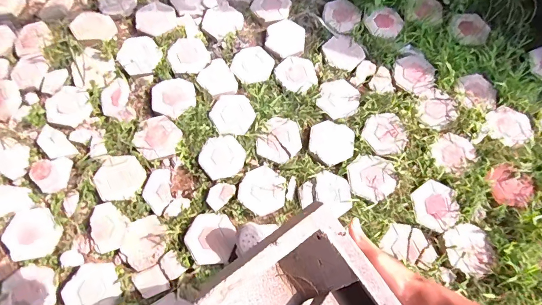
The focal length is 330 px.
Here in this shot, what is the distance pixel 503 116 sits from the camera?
1.50 metres

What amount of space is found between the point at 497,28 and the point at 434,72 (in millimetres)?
367

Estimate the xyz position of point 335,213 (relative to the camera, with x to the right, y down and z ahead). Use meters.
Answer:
(0.270, 0.252, 1.383)

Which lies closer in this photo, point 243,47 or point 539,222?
point 539,222

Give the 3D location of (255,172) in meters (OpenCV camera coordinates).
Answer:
(-0.066, 0.089, 1.465)

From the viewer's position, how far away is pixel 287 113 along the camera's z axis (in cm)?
154.7

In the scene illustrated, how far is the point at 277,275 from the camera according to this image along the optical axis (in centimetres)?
45.8

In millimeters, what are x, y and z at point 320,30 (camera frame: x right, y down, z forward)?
(249, -613, 1655)

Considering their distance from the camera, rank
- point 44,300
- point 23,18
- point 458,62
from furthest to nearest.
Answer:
point 23,18, point 458,62, point 44,300

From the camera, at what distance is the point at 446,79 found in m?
1.53

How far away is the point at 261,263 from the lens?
0.40 meters

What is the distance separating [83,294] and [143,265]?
239 millimetres

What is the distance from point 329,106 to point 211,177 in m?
0.63

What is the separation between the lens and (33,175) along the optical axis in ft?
4.71

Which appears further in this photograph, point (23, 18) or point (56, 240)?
point (23, 18)

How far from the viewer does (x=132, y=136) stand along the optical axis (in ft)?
4.94

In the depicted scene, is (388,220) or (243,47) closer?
(388,220)

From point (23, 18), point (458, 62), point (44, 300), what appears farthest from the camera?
point (23, 18)

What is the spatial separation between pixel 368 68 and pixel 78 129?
1.38 m

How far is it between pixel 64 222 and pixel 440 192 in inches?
62.22

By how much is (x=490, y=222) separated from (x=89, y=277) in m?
1.64

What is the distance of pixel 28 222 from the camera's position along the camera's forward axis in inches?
54.77

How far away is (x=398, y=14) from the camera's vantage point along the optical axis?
1639 mm
